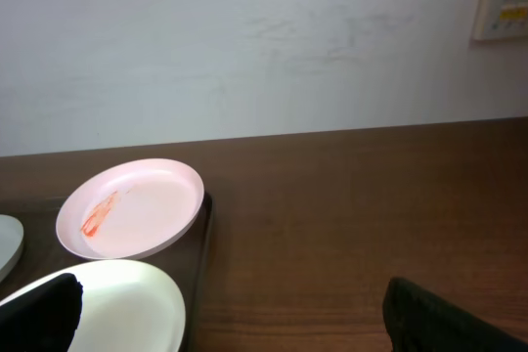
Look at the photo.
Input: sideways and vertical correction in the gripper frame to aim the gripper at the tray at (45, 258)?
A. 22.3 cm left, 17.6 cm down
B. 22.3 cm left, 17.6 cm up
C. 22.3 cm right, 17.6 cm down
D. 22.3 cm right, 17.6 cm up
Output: A. 22.3 cm left, 17.6 cm down
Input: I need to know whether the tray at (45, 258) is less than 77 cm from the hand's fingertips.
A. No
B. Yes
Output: B. Yes
